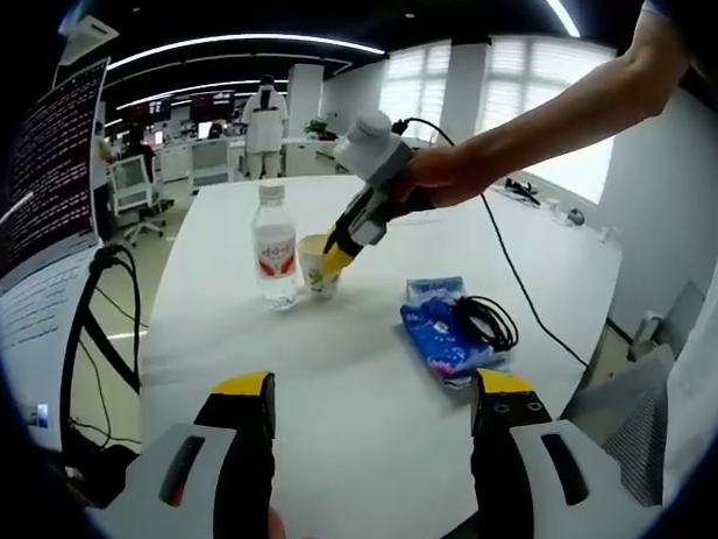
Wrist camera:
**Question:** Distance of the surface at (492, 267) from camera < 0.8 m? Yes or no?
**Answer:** yes

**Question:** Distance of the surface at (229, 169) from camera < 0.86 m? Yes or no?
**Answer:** no

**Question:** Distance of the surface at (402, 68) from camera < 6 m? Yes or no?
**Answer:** yes

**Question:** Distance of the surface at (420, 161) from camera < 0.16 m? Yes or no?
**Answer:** no

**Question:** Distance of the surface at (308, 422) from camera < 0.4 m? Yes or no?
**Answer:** yes

